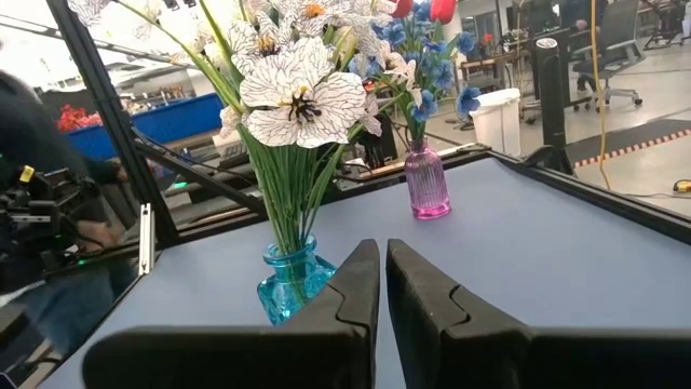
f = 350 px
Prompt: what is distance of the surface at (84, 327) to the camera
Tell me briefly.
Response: Close to 19.7 inches.

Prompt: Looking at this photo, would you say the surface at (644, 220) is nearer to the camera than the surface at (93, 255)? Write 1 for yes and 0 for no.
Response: 1

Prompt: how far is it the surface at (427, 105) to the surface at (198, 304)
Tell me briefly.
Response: Somewhere around 17.2 inches.

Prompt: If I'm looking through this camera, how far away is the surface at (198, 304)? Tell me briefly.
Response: Roughly 18.7 inches.

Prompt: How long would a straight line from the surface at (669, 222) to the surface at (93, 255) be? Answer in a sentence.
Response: My estimate is 39.4 inches.

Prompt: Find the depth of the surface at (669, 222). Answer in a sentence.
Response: That's 15.0 inches.

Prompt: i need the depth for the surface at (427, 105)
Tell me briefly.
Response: About 21.0 inches from the camera.

